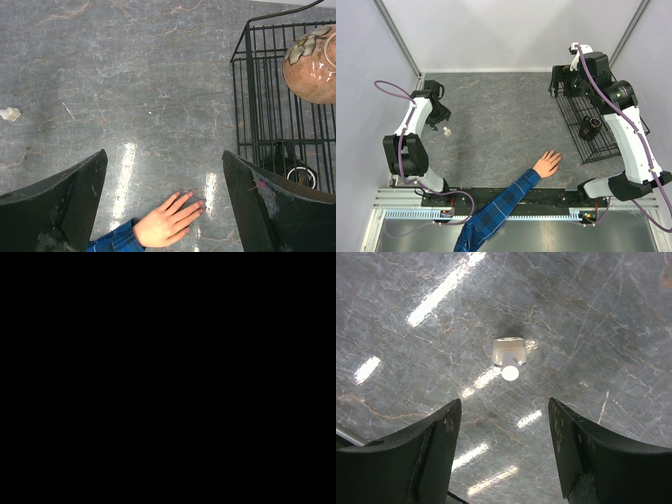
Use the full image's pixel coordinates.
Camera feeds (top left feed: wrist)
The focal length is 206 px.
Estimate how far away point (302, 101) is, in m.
0.489
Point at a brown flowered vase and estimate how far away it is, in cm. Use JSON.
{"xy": [312, 63], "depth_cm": 31.2}
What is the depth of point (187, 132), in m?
0.519
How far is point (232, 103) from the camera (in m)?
0.513
